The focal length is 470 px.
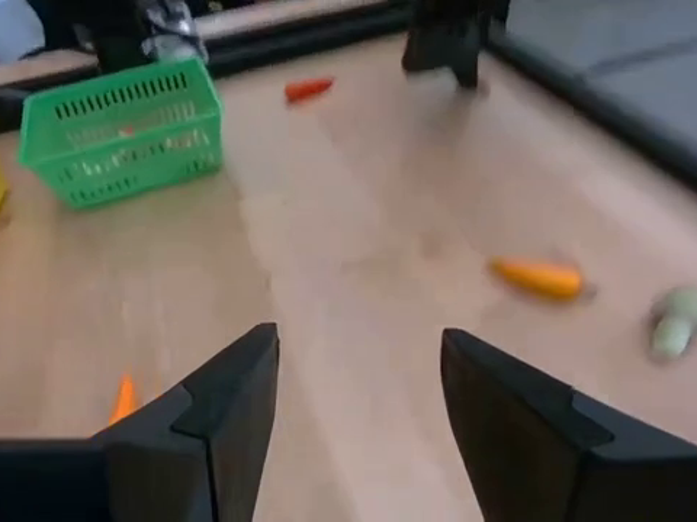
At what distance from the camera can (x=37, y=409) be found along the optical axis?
25.0 cm

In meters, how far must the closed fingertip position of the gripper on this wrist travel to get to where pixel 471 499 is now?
0.146

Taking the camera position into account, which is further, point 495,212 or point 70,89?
point 70,89

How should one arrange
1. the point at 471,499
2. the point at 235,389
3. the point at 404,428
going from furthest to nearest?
the point at 404,428 > the point at 471,499 > the point at 235,389

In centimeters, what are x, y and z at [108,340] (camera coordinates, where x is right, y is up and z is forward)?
(-14.8, -4.9, 28.0)

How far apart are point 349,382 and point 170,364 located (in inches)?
4.09

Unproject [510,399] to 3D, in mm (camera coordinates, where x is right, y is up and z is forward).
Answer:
(26, -22, 76)

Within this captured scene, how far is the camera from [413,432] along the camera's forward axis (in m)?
0.235

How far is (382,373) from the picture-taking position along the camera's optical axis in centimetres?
25.8

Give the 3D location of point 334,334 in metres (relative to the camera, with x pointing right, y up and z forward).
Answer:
(-0.009, -0.043, 0.277)

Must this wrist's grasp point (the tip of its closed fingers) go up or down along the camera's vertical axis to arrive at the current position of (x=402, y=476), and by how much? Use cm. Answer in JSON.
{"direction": "down", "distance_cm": 8.2}

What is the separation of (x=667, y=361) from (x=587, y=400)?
0.228 metres

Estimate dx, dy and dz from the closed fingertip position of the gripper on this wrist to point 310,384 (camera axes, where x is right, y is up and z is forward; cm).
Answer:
(-2.5, -4.8, 14.5)

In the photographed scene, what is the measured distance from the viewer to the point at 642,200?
1.125 ft

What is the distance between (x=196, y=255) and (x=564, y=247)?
0.248 meters

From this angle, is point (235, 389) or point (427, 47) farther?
point (427, 47)

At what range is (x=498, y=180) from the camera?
0.366 metres

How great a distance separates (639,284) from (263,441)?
0.280 meters

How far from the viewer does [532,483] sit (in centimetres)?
7.1

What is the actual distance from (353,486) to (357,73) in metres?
0.412

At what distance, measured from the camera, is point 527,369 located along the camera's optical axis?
85mm

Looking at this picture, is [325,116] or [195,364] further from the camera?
[325,116]

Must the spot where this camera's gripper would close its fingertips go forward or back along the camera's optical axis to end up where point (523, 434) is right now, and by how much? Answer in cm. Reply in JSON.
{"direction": "back", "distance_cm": 3.7}

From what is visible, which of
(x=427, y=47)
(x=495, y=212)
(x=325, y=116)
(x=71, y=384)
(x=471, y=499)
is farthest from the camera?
(x=325, y=116)

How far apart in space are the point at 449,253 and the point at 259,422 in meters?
0.249

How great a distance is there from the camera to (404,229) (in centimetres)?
33.4

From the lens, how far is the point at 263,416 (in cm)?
8.6
